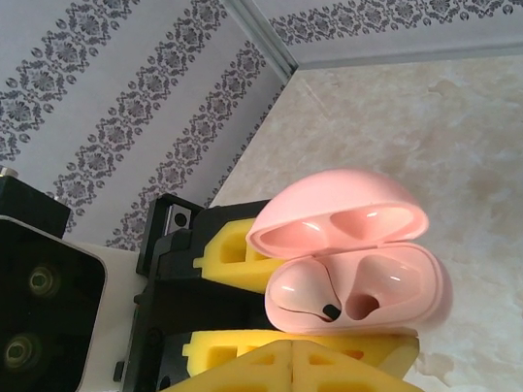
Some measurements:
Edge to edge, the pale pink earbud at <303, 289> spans two centimetres.
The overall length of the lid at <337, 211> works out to four centimetres.
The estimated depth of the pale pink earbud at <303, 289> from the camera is ten centimetres.
